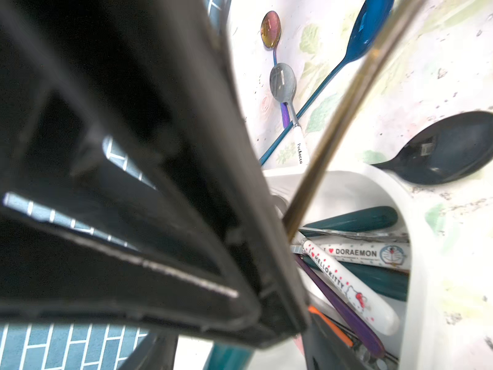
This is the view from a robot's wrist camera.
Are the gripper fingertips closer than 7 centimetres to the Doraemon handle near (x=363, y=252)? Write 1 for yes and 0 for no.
0
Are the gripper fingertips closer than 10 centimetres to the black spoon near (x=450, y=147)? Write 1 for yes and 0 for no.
0
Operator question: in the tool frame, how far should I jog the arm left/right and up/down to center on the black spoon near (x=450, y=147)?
12.6 centimetres right; 5.7 centimetres up
